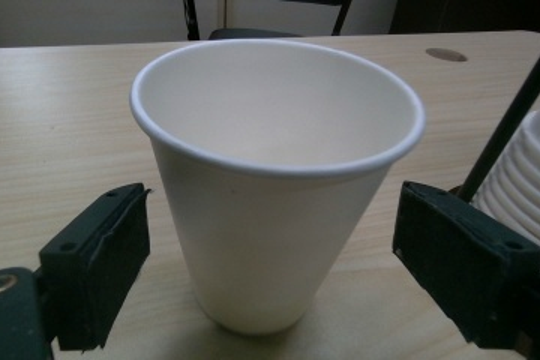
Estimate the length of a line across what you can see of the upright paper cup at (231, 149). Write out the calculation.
Physical size ≈ 7.1 cm
Edge pixels: (133, 84), (353, 230)
Size in the image = sqrt((353 - 133)^2 + (230 - 84)^2) = 264 px
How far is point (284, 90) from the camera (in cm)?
12.2
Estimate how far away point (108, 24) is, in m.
1.255
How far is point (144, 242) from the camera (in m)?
0.091
